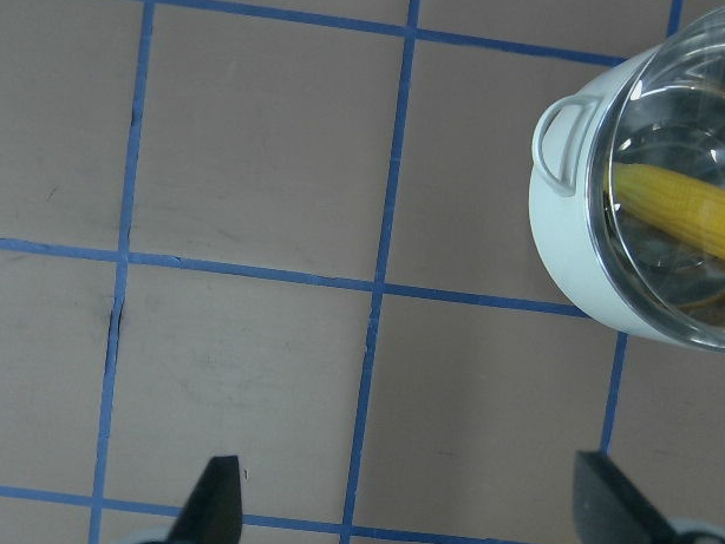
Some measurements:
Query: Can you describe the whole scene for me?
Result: A white pot with a shiny metal rim sits at the right side of a grey-brown tiled surface, with a yellow item that looks like corn inside it. Blue lines divide the surface into large tiles. Two dark gripper tips poke in at the bottom edge, and neither is holding anything in view.
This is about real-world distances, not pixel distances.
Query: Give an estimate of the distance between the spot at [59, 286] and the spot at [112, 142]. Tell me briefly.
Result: 0.143 m or so.
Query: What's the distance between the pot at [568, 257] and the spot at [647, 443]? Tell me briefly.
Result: approx 0.232 m
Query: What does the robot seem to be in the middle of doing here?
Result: Moving food into or out of a pot
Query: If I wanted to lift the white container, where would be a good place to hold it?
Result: By the loop handle on its side
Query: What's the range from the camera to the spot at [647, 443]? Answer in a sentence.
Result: That's 0.534 m.
